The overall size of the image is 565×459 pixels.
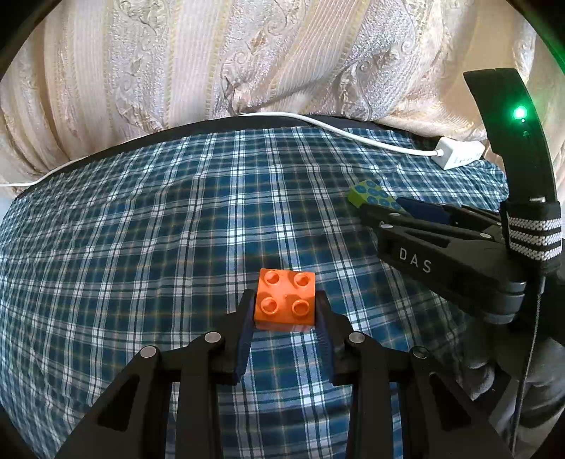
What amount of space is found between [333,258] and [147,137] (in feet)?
1.063

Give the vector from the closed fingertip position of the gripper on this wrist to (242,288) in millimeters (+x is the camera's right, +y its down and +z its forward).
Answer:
(-26, -2, 9)

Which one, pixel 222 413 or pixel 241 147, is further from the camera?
pixel 241 147

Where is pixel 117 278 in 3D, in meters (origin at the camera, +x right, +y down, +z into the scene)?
(-0.133, 0.031, 0.135)

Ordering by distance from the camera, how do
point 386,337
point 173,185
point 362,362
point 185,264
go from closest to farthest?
point 362,362 → point 386,337 → point 185,264 → point 173,185

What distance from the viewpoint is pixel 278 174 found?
0.208m

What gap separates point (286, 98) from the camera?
268 mm

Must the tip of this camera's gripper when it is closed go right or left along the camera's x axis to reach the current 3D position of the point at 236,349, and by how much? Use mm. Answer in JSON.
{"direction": "left", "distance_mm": 17}

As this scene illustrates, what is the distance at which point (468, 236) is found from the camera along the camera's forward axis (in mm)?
82

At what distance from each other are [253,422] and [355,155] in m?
0.275

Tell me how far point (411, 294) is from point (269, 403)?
0.124 metres

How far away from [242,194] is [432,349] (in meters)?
0.201

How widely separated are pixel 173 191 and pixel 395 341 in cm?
22.6

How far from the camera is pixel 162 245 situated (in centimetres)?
15.5

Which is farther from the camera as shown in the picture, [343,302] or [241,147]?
[241,147]

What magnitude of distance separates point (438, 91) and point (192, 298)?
0.445m

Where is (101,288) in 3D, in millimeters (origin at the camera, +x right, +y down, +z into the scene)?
(-149, 40, 128)

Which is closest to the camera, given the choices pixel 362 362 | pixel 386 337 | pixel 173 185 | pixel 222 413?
pixel 362 362

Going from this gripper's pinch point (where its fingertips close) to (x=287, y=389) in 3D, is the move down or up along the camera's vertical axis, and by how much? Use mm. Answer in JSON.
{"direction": "down", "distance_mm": 51}

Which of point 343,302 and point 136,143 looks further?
point 136,143

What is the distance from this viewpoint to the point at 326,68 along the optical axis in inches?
7.97

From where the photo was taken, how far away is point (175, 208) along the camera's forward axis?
0.178 meters

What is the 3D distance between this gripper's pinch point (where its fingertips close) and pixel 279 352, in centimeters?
3.5

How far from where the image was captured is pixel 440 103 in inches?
9.31

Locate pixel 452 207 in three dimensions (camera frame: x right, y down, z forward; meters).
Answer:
(0.134, -0.025, 0.133)

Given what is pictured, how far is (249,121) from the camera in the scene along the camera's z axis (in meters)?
0.277

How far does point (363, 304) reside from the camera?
0.136m
